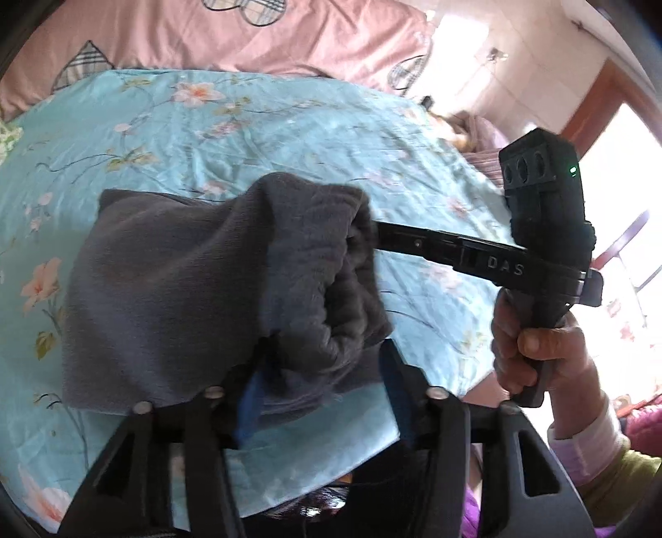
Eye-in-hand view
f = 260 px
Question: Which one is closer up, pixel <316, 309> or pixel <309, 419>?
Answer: pixel <316, 309>

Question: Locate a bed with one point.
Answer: <289, 137>

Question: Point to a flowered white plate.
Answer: no flowered white plate in this image

